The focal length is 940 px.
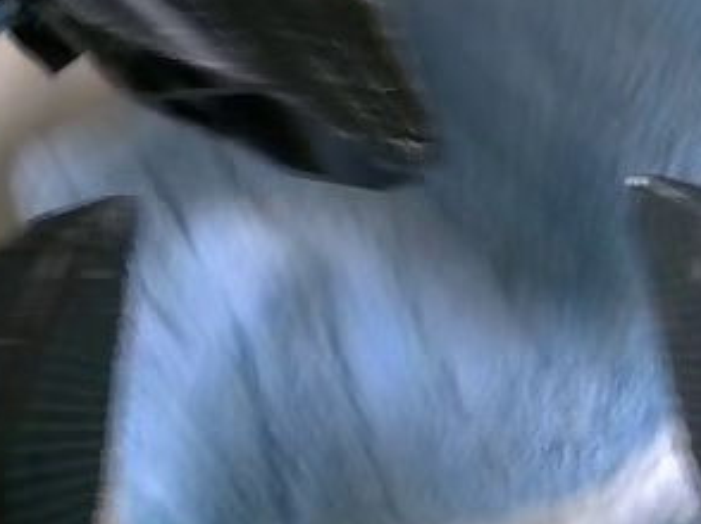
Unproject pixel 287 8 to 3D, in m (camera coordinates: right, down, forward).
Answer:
(-0.007, -0.028, 0.102)

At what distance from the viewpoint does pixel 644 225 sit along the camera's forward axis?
0.099 meters

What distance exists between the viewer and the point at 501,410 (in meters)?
0.119

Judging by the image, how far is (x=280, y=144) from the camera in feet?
0.333

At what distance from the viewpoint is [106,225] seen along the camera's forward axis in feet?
0.300

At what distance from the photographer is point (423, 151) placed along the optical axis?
9.3 centimetres

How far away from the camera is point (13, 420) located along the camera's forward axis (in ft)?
0.216

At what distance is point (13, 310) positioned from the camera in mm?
73

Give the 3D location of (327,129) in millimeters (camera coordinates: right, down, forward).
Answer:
(-2, -13, 94)

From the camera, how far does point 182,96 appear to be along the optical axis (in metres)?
0.106

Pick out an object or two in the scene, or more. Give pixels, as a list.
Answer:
- towel (644, 20)
